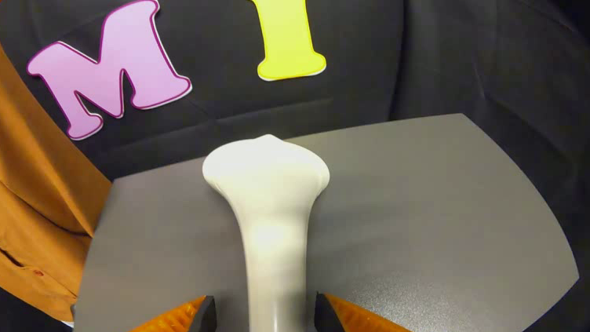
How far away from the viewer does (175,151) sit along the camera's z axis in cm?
62.3

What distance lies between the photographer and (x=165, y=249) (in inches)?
8.23

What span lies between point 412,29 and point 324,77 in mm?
309

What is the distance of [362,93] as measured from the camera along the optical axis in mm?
689

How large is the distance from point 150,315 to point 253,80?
56.5cm

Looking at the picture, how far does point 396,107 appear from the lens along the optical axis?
742 millimetres

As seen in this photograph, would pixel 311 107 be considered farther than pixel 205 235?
Yes

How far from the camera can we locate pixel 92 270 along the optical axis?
191mm

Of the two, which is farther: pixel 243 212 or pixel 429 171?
pixel 429 171

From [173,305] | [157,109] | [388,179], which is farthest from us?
[157,109]

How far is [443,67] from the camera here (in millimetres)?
564

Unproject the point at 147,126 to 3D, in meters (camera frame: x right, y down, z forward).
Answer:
(-0.353, -0.120, 0.549)

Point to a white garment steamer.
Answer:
(270,214)

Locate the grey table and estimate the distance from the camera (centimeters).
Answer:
(446, 214), 20.3 centimeters

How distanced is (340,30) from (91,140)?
697 millimetres

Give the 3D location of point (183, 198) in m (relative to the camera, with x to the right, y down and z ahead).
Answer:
(-0.120, 0.040, 0.259)

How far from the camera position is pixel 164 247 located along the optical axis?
211 millimetres

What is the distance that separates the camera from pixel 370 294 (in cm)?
15.8

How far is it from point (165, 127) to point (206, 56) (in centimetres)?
22.2
